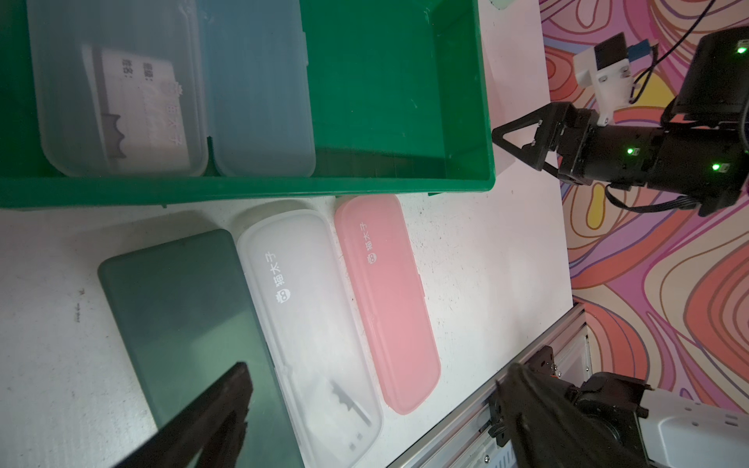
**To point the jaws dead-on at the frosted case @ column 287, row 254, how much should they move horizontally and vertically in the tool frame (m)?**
0.070 metres to the left, 0.021 metres down

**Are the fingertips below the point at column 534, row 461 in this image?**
no

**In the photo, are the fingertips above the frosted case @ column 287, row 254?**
no

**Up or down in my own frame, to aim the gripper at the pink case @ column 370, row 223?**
down

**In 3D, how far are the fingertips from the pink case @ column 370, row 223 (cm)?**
16.9 centimetres

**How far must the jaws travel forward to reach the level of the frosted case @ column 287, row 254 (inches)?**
4.5 inches

